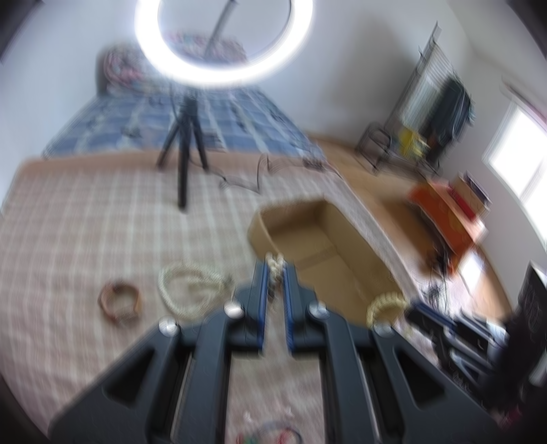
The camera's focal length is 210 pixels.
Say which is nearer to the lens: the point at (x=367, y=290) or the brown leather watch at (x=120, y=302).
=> The brown leather watch at (x=120, y=302)
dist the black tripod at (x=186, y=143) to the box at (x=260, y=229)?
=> 193 mm
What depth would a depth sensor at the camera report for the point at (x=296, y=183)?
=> 535 mm
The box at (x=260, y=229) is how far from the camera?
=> 307 mm
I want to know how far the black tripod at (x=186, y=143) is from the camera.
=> 324 mm
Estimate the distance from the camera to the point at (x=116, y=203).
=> 307 mm
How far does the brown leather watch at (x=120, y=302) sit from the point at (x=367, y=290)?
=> 403 mm
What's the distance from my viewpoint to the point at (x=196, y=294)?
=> 261 mm
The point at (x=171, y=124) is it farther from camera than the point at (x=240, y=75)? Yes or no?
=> Yes
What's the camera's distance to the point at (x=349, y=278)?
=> 362 mm
